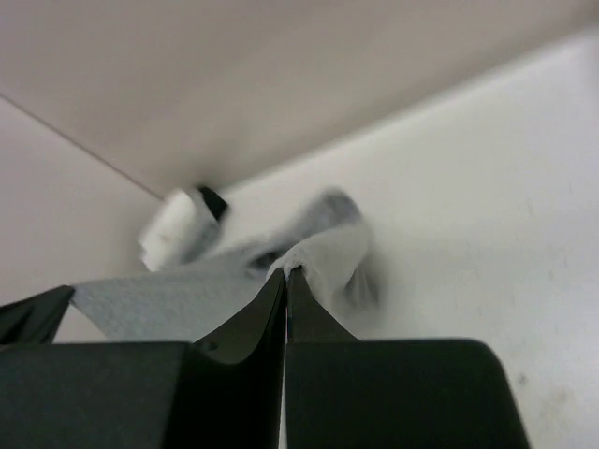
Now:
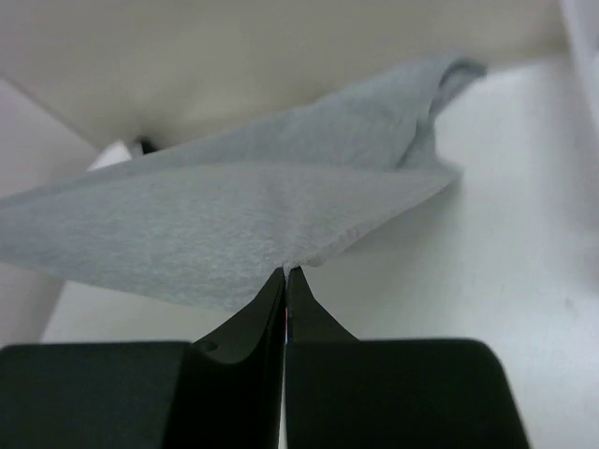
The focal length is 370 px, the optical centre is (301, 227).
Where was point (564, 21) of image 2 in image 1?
out of view
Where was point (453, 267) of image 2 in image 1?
[531, 228]
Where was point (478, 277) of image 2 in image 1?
[565, 233]
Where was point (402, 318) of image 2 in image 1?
[481, 295]
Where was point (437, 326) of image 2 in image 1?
[525, 297]
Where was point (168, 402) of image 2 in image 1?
on the gripper
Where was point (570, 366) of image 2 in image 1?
out of view
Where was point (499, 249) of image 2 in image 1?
[584, 198]
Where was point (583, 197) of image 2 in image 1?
out of view
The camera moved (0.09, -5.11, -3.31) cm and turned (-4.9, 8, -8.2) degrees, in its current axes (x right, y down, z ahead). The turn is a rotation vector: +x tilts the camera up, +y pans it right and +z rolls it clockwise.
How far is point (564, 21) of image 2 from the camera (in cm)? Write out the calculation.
In image 1: out of view, so can't triangulate
Depth: about 47.5 cm
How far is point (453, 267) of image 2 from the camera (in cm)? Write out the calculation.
In image 1: (531, 228)
Lens distortion: small
Without the rotation = (531, 228) rotated by (4.9, -8, 8.2) degrees = (465, 224)
Disparity in y = 224 - 267 = -43 px
Pixels from centre = 224 - 227 = -3 px
Depth = (focal length * move down - pixels from centre * move ahead) / disparity = (370 * (-5.11) - (-3) * (-3.31)) / (-43) = (-1890.7 - 9.93) / (-43) = -1900.63 / (-43) = 44.2 cm
